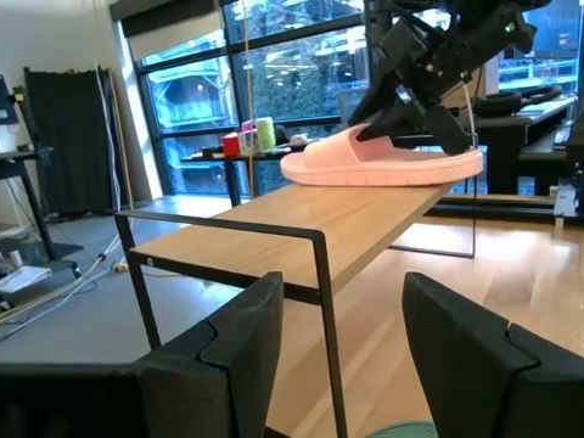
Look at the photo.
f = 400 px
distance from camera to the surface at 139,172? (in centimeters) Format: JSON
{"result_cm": 442}
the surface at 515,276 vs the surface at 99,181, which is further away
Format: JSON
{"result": "surface at 99,181"}
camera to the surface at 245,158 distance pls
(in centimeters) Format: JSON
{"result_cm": 264}
